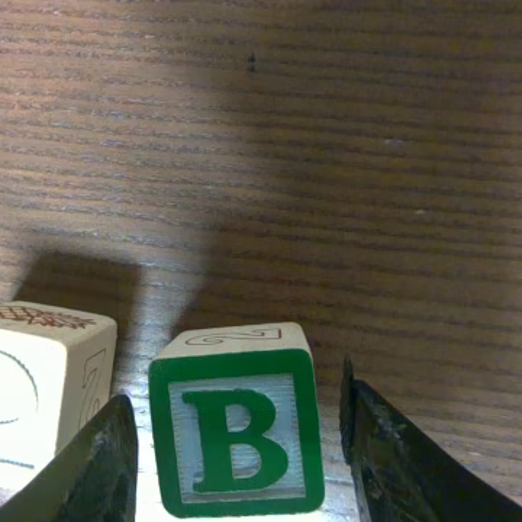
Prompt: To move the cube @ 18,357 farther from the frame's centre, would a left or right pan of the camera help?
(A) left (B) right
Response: (B)

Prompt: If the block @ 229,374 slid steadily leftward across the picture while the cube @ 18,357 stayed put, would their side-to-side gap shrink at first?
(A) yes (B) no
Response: (A)

